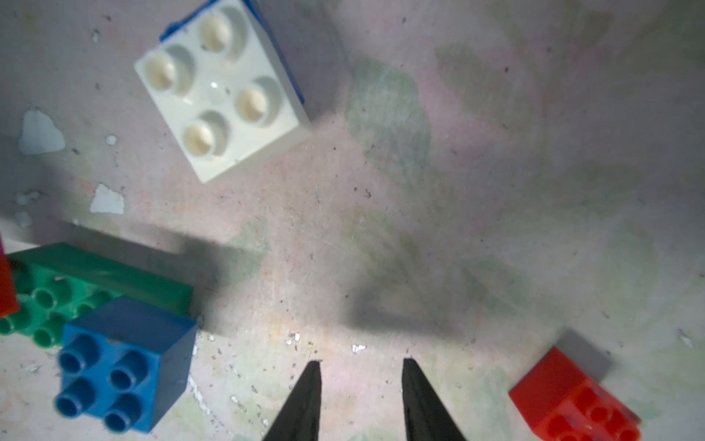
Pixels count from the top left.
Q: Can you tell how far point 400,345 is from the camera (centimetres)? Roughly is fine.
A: It's about 12 cm away.
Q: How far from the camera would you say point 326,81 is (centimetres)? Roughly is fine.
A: 10 cm or so.
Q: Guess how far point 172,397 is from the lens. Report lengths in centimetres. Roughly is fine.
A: Looks like 9 cm.
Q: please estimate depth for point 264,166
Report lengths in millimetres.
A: 105 mm or so.
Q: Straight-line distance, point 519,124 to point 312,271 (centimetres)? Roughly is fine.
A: 10 cm
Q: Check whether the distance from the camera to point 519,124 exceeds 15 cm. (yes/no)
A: no
